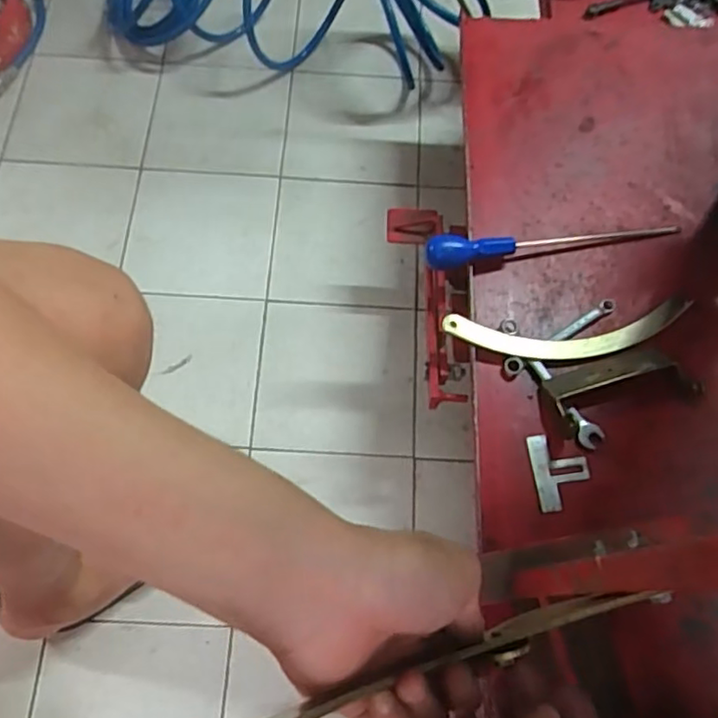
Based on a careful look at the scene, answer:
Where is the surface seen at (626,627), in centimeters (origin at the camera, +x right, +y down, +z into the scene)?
(23.5, 23.6, 55.2)

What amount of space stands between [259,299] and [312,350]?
0.335 feet

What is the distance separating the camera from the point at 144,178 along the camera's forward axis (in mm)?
890

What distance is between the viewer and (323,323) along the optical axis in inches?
32.19

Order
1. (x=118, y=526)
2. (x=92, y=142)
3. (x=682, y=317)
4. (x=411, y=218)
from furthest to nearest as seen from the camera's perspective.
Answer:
1. (x=92, y=142)
2. (x=411, y=218)
3. (x=682, y=317)
4. (x=118, y=526)

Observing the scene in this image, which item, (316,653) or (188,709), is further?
(188,709)

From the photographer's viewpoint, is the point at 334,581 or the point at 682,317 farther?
the point at 682,317

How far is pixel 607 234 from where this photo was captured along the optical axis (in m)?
0.65

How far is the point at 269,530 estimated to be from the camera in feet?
0.77

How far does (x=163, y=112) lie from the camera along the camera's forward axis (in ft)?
3.01

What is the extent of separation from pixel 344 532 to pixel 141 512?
76 millimetres

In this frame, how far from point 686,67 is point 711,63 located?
0.097 ft

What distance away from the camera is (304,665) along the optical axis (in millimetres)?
236

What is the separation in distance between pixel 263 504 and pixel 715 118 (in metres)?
0.72

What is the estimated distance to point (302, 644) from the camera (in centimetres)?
23.4

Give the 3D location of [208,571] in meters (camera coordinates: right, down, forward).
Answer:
(-0.055, 0.078, 0.230)

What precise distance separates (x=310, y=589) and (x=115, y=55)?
963 mm

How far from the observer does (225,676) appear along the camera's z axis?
66.9 cm

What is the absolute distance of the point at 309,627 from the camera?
9.18 inches

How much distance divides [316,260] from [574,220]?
33.7 centimetres

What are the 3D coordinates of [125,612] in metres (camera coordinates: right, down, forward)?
(-0.258, 0.279, 0.692)

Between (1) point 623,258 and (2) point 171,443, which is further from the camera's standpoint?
(1) point 623,258

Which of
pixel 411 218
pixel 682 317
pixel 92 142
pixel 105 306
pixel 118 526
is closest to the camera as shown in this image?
pixel 118 526
